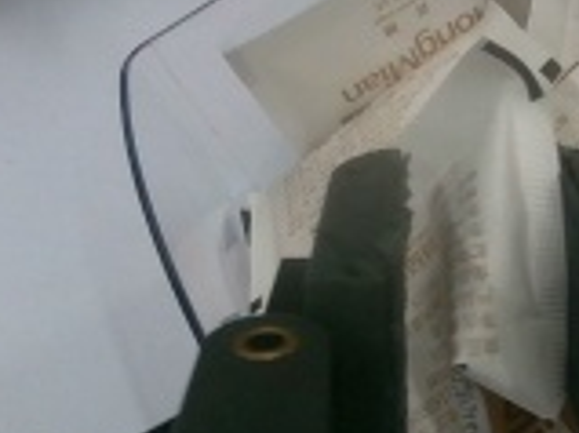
Estimate how far from the lens the surface at [518, 292] is. A rough figure will do. Say it as you would aloud.
eighty-one millimetres
What distance separates the surface at [30, 234] from the camera? A rough figure will do. Say it as you would aloud.
two hundred millimetres
Is it the surface at [460, 278] or the surface at [136, 252] that's farther from the camera?
the surface at [136, 252]
